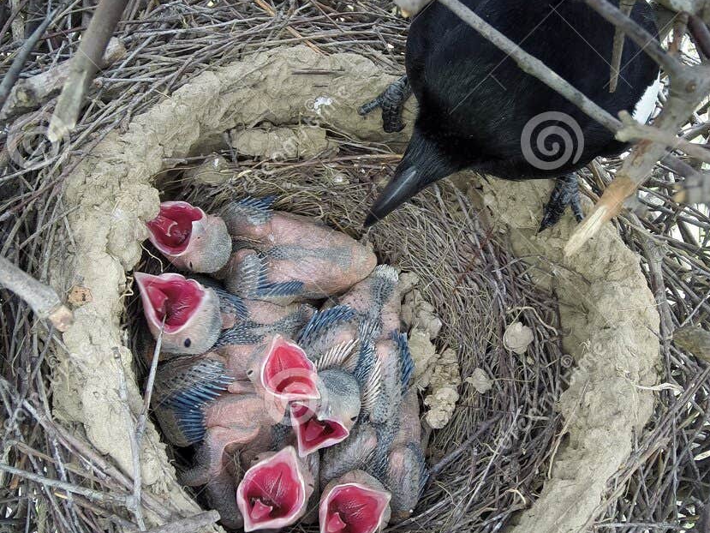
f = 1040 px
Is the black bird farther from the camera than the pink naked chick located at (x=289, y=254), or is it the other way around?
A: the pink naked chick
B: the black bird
A
